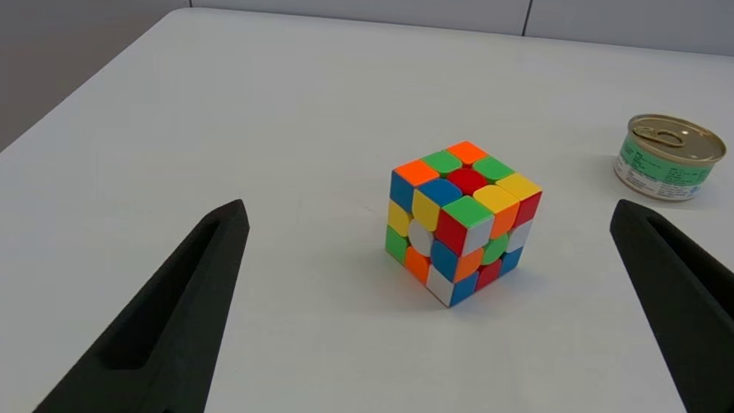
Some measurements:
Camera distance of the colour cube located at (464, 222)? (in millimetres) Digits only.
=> 223
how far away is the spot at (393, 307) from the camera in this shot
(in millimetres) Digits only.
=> 255
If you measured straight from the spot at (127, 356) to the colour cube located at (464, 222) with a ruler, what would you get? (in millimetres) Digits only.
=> 170
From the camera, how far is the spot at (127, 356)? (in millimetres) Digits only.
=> 75
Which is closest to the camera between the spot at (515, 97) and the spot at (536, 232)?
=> spot at (536, 232)
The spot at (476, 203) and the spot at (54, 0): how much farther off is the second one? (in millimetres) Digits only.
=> 386
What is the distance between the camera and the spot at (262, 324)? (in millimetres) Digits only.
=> 242
